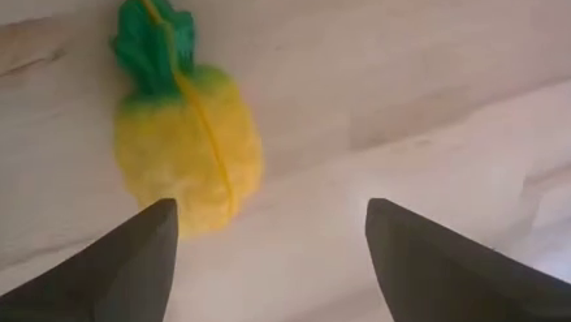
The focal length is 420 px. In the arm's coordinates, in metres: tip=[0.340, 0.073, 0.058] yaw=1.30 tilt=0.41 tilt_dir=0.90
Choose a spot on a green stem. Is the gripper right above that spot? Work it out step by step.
Green stem: at (154, 46)
Spot straight below the gripper: (238, 156)
Offset right in the image ≈ -0.019 m
Offset up in the image ≈ 0.031 m
Image right, in the arm's axes = (cos(yaw), sin(yaw)) = (cos(1.30), sin(1.30)) = (0.267, 0.964)
Image up, in the arm's axes = (-sin(yaw), cos(yaw)) = (-0.964, 0.267)
Move = offset right × image right + offset up × image up = -0.019 × (0.267, 0.964) + 0.031 × (-0.964, 0.267) = (-0.035, -0.010) m
Goal = tip + move = (0.340, 0.073) + (-0.035, -0.010) = (0.305, 0.063) m
Length of the move = √((-0.035)² + (-0.010)²) = 0.036 m
Lined up (within 0.02 m)? 0.036 ≥ 0.02, so no
